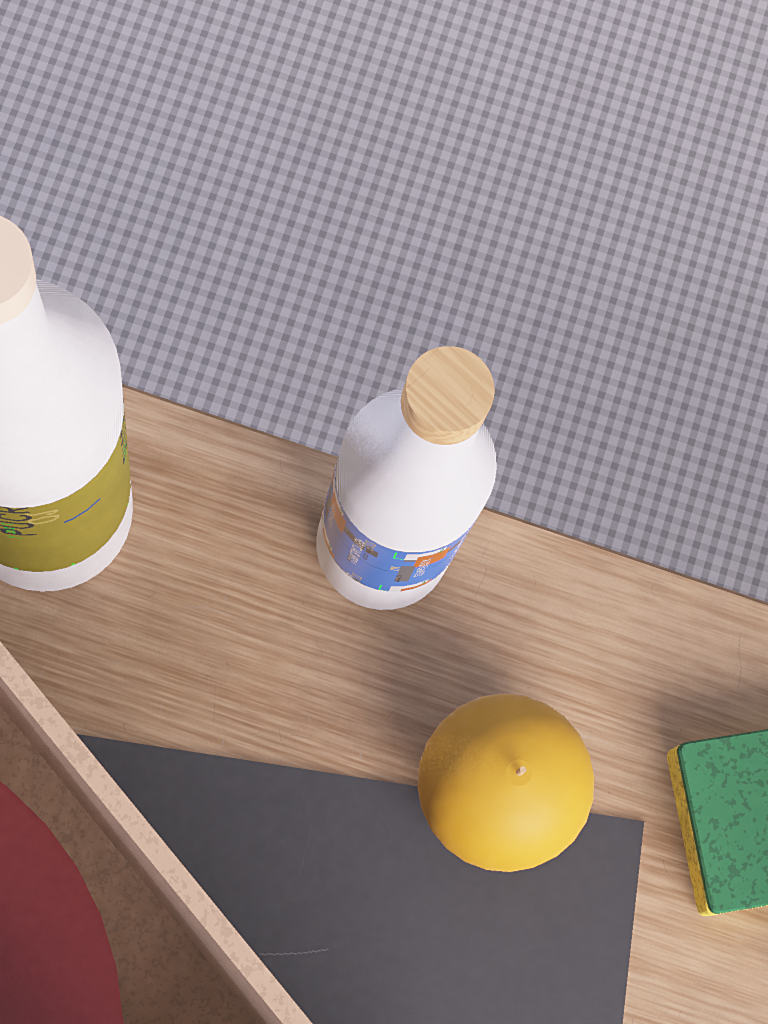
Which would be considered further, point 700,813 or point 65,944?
point 700,813

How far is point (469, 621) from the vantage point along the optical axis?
35.18 inches

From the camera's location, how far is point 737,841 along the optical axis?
0.856 metres

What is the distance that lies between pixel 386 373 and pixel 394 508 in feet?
2.772

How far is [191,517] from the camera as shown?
0.893 meters

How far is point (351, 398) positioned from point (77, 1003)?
903 millimetres

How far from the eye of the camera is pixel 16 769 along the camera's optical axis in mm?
854

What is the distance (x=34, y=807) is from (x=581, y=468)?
2.641 ft

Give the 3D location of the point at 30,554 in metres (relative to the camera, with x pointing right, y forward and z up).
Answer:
(-0.142, 0.807, -0.017)

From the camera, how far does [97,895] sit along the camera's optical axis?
0.845 m

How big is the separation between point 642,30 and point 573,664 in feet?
3.029

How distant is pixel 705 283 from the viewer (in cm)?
162.8

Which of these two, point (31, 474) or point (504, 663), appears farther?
point (504, 663)

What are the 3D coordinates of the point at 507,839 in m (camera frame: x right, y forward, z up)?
(0.050, 0.811, -0.132)

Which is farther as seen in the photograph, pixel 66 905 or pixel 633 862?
pixel 633 862

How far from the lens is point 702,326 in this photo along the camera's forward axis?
1618 millimetres

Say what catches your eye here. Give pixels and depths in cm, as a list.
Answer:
- bottle (409,482): 72.9 cm

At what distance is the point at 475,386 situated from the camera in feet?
2.219
